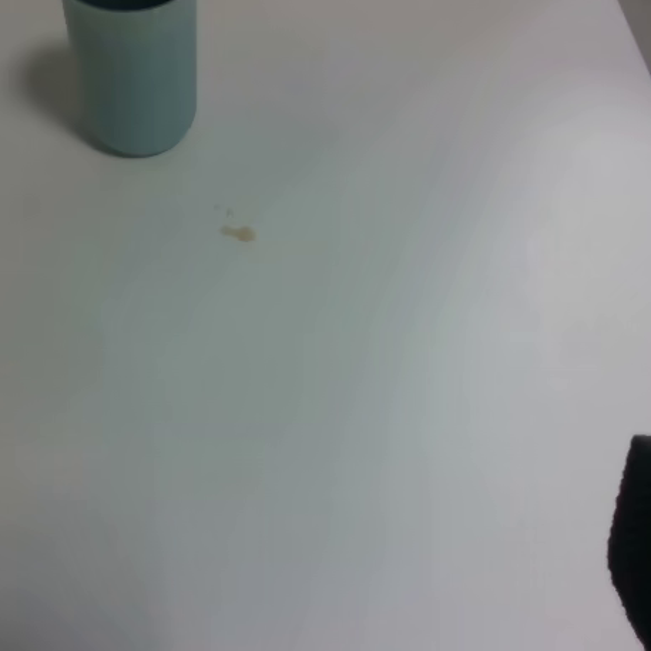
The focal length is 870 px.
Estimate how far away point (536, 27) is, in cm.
59.2
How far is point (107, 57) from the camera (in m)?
0.433
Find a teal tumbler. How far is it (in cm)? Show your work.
Location: (126, 60)
Opposite edges: (76, 62), (195, 62)
Size in pixels = 195 - 76 = 119 px
Real size ≈ 6.2 cm
Depth = focal length · real size / size in pixels = 870 · 6.2 / 119 = 45.3 cm
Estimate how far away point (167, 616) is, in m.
0.338
